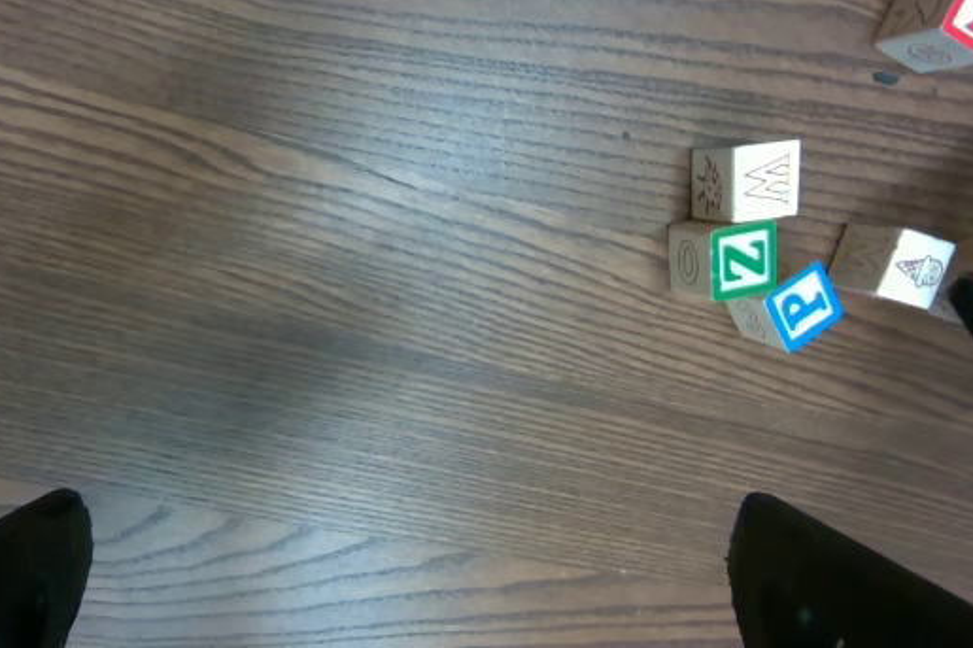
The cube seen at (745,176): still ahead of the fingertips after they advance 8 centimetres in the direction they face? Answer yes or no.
yes
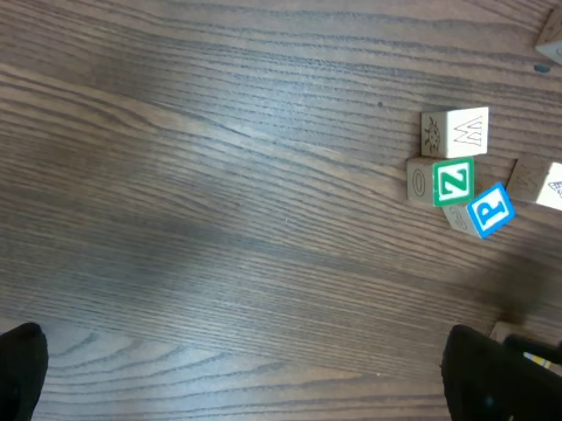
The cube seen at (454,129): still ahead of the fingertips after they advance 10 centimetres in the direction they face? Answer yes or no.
yes
